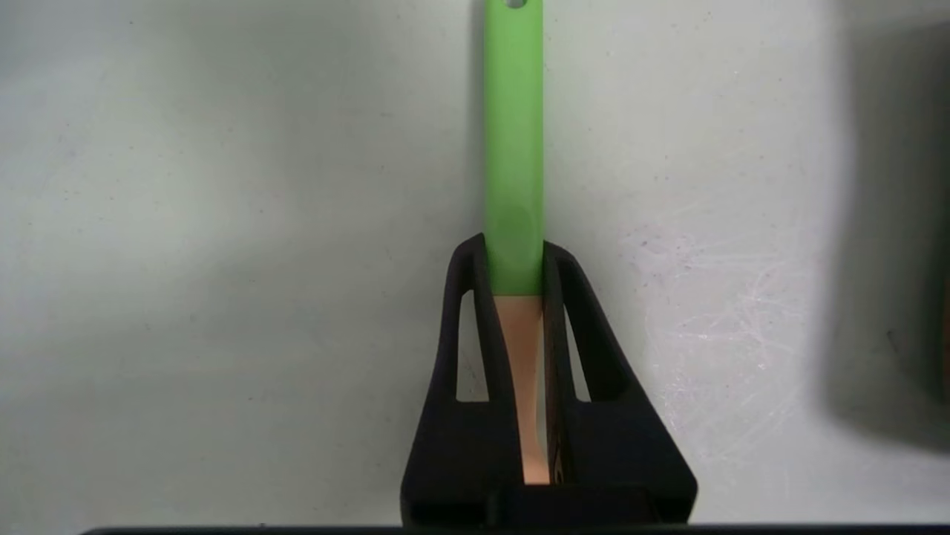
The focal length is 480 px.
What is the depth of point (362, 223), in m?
0.128
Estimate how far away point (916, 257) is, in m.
0.119
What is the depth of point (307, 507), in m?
0.138
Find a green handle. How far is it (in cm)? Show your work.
Position in the image: (513, 23)
Opposite edges: (486, 147), (543, 147)
Span in the image = 543 - 486 = 57 px
True span ≈ 1.3 cm
Distance = focal length · true span / span in the image = 480 · 1.3 / 57 = 10.9 cm
